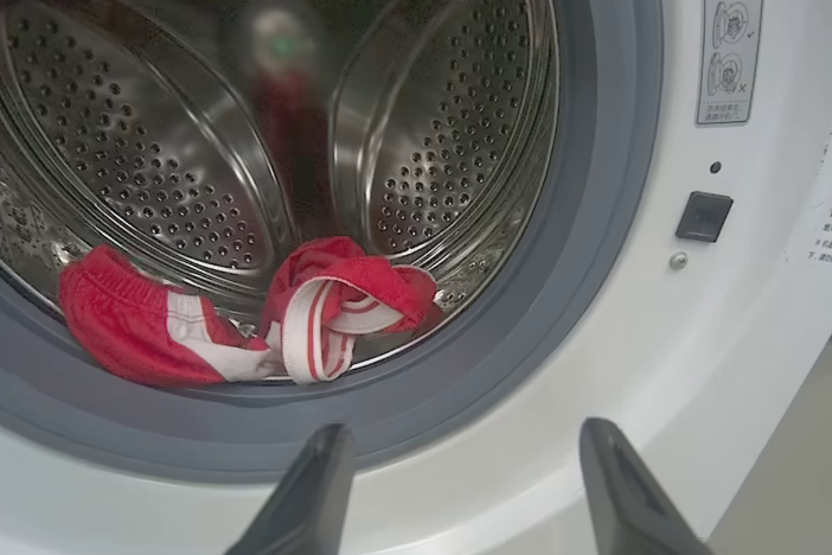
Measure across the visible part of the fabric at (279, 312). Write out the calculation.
True size ≈ 19.2 cm
Endpoints: (66, 321), (430, 306)
Apparent size = √((430 − 66)² + (321 − 306)²) = 364 px
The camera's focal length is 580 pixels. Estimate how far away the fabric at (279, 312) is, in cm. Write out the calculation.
Depth = focal length × true size / apparent size = 580 × 19.2 / 364 = 30.6 cm
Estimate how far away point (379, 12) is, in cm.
43.5
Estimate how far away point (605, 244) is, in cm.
25.9
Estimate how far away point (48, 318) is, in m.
0.291
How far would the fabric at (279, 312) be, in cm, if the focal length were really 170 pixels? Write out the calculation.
Depth = focal length × true size / apparent size = 170 × 19.2 / 364 = 9.0 cm
